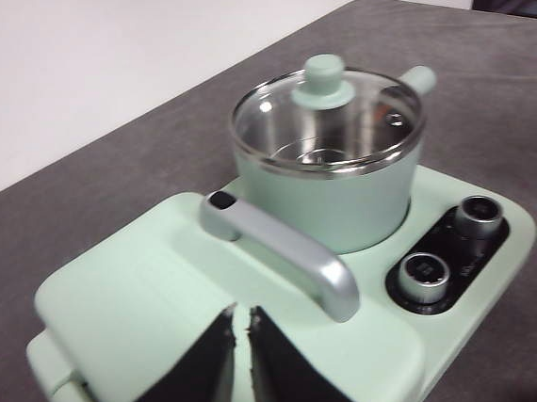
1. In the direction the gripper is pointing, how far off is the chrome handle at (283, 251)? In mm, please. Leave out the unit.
148
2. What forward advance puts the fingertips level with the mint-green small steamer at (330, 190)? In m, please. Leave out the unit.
0.196
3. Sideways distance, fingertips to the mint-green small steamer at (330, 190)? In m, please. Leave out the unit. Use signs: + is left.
-0.063
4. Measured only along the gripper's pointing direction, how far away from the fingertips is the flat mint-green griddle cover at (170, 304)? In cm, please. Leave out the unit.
16.3
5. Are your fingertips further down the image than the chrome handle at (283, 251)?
yes
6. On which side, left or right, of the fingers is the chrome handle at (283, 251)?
right
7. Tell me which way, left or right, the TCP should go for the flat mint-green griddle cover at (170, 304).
left
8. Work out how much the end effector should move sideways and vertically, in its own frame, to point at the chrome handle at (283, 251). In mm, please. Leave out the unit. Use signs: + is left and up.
(-25, -46)
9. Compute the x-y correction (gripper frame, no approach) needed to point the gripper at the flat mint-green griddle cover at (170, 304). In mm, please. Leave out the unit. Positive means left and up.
(53, -95)
